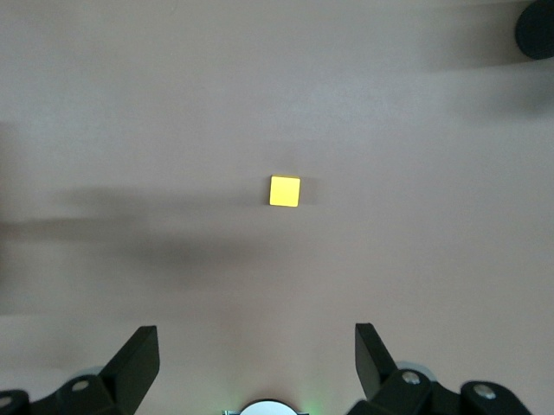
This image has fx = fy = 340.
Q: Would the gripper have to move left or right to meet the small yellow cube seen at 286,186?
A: Right, judging by the image.
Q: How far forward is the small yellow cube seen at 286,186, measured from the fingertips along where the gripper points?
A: The small yellow cube seen at 286,186: 0.418 meters.
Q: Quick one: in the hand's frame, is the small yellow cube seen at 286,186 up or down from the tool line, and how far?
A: Shift 0.050 meters up.
